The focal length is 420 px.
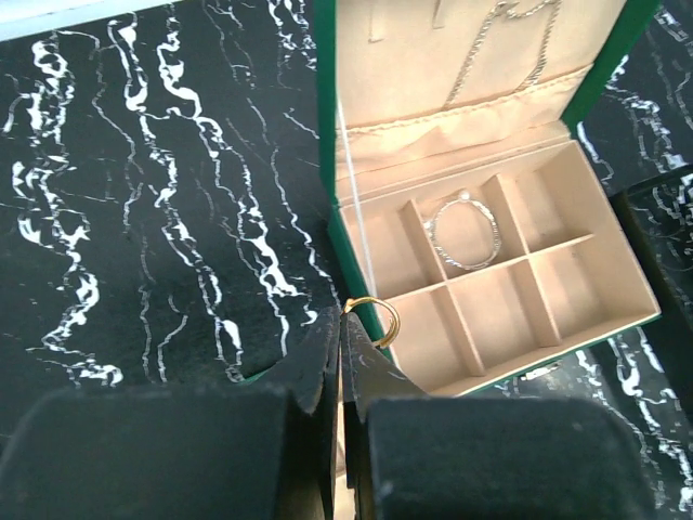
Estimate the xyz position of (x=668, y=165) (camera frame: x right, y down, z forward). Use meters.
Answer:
(0.346, -0.107, 0.451)

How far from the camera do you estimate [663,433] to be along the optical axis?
0.381 meters

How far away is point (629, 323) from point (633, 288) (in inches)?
1.35

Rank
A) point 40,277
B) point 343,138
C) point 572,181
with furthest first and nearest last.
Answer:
point 572,181
point 40,277
point 343,138

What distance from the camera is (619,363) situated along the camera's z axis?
392 mm

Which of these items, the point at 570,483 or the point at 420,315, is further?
the point at 420,315

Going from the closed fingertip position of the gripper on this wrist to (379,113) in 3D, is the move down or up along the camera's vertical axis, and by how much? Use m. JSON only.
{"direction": "up", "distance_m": 0.124}

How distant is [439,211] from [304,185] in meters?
0.128

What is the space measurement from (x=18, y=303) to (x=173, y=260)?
0.415 feet

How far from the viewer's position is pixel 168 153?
38.9 cm

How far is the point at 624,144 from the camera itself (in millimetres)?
451

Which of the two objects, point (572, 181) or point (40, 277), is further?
point (572, 181)

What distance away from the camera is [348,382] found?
0.273 feet

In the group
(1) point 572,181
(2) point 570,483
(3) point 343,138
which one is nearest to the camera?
(2) point 570,483

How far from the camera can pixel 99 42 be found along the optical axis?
40.7 cm

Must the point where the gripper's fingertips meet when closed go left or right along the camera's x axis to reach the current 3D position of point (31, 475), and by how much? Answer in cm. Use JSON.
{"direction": "left", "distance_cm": 2.1}

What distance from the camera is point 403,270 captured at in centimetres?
38.3

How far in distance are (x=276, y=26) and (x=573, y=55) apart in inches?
11.26

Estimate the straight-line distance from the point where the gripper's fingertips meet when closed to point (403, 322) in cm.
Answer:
23.0

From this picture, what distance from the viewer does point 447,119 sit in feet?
1.030

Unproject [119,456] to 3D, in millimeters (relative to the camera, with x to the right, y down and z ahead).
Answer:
(-17, 14, 31)

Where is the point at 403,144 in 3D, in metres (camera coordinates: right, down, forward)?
(0.042, -0.090, 0.317)

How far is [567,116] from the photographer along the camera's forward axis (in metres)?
0.369

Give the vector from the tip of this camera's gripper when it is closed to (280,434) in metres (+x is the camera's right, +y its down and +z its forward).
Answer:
(-0.004, -0.004, -0.111)

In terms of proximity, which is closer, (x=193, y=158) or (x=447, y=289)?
(x=447, y=289)

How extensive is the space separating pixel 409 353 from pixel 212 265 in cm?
18.8

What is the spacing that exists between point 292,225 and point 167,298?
12.5cm
